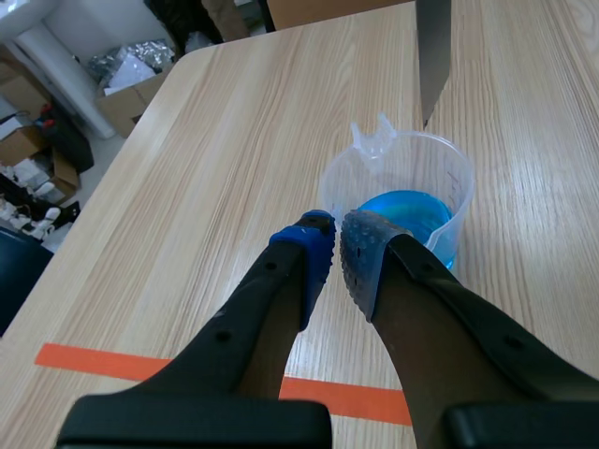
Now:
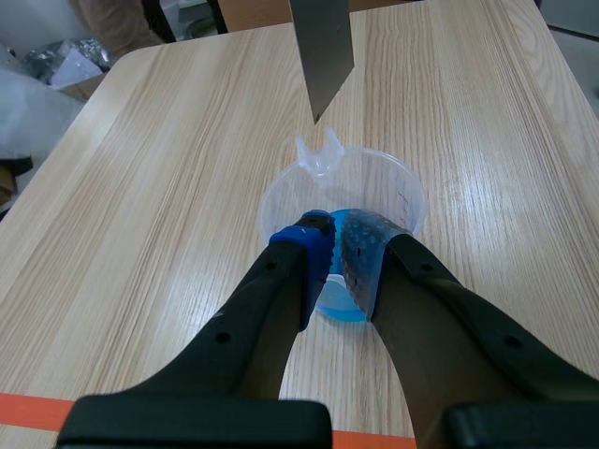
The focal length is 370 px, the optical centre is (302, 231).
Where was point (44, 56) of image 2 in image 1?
[104, 61]
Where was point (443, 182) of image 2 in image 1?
[491, 166]
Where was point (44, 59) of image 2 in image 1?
[104, 64]
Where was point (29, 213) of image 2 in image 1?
[107, 199]
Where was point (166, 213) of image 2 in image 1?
[227, 198]
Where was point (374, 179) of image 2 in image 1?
[425, 160]
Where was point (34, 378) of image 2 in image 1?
[120, 337]
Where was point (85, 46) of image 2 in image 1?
[140, 49]
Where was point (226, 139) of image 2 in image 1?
[281, 130]
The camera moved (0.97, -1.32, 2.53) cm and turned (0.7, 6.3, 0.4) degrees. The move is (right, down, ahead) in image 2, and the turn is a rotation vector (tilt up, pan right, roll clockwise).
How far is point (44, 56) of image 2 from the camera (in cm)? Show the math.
In image 1: (104, 61)
Lens distortion: small
Corrected for the turn = (104, 61) rotated by (-0.7, -6.3, -0.4) degrees = (48, 57)
Shift in x = 48 - 44 = 4 px, too small to triangulate
Depth ≈ 205.7 cm
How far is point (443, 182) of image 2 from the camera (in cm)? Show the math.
In image 1: (491, 166)
Lens distortion: small
Corrected for the turn = (491, 166) rotated by (-0.7, -6.3, -0.4) degrees = (442, 173)
Shift in y = 173 - 182 = -9 px, too small to triangulate
Depth ≈ 31.0 cm
